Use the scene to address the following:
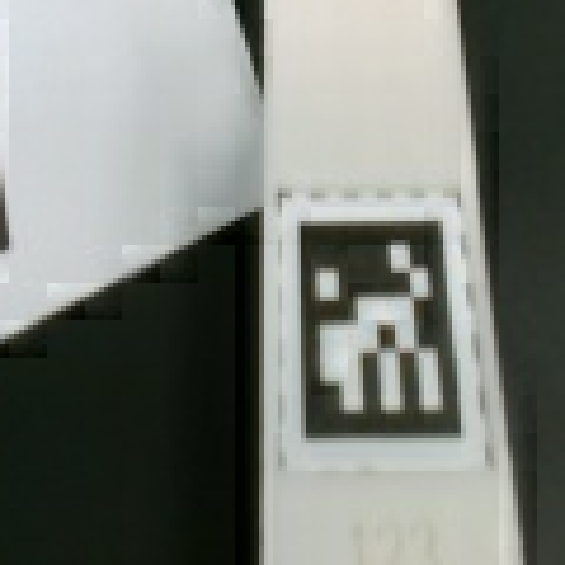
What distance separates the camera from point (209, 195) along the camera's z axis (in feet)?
0.467

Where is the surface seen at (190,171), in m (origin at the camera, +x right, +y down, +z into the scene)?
(-0.018, -0.012, 0.144)

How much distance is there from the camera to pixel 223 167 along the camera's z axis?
0.145m

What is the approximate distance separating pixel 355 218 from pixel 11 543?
6.2 cm

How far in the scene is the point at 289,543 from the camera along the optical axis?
0.277 feet

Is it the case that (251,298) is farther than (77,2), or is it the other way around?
(77,2)

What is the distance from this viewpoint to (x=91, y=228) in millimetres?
140

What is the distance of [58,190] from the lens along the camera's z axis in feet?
0.469

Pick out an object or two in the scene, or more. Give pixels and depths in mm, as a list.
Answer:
- leg [374, 397]: 91 mm

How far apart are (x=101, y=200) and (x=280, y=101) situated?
0.156ft

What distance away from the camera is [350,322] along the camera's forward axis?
9.5 centimetres

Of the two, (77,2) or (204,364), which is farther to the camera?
(77,2)

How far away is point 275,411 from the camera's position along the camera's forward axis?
91 mm

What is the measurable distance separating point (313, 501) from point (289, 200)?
27 mm

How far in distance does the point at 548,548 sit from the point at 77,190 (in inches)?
3.61

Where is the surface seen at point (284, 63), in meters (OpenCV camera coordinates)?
(0.000, -0.018, 0.112)

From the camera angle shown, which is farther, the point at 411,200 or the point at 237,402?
the point at 237,402

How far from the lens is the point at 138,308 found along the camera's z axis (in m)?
0.134
